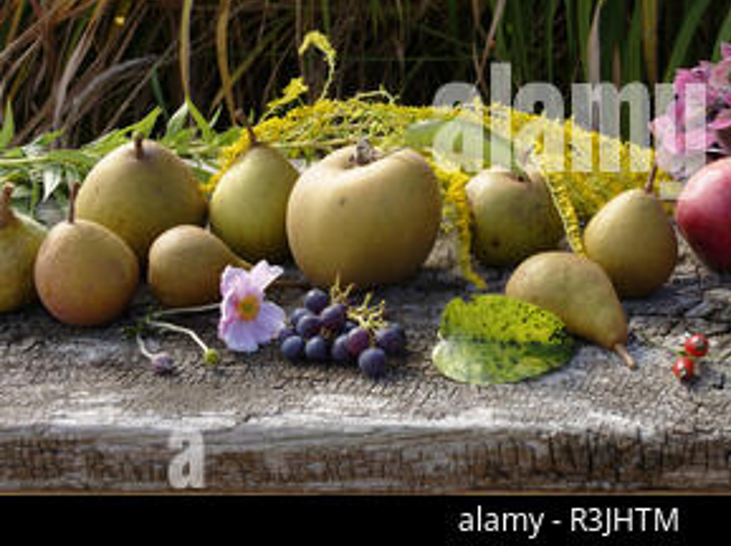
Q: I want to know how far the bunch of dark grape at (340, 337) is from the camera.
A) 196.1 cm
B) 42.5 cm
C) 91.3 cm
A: C
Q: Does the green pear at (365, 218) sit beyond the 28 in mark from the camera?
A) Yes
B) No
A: A
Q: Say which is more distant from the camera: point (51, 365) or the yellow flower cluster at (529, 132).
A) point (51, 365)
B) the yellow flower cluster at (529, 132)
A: B
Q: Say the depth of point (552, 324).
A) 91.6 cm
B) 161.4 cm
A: A
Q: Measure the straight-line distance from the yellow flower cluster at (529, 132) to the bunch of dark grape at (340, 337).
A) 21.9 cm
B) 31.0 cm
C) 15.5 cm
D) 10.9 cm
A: A
